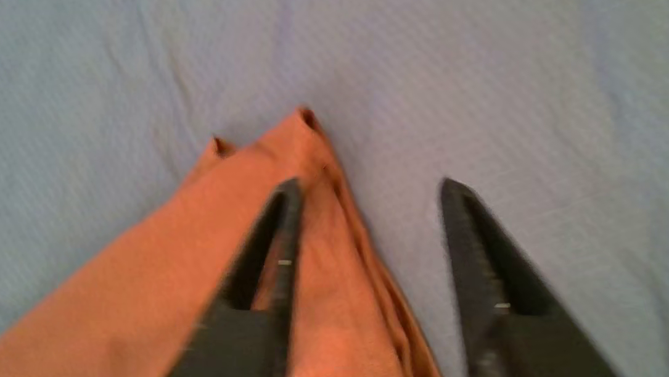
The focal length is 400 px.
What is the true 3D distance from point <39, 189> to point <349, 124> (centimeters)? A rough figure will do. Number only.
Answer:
24
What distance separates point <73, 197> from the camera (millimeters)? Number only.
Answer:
290
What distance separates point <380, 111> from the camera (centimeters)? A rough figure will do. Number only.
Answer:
23
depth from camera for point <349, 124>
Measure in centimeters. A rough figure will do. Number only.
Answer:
24
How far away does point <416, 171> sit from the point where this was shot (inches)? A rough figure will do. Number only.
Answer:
9
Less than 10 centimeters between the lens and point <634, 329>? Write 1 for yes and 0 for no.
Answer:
0
